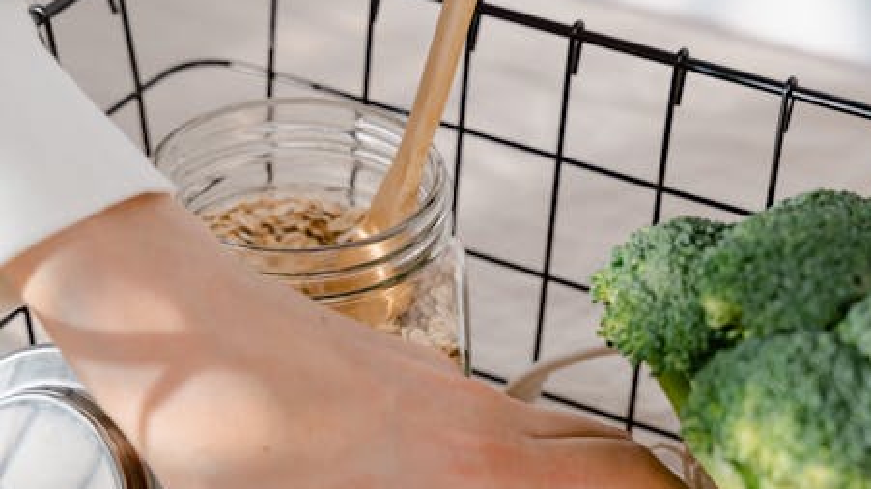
**Question:** Estimate the actual length of the glass jar rim.
**Answer:** The real-world length of the glass jar rim comes to approximately 0.079 m.

**Question:** Along the viewing direction, how far away is the glass jar rim?
**Answer:** Looking through the camera, the glass jar rim is about 0.890 m away.

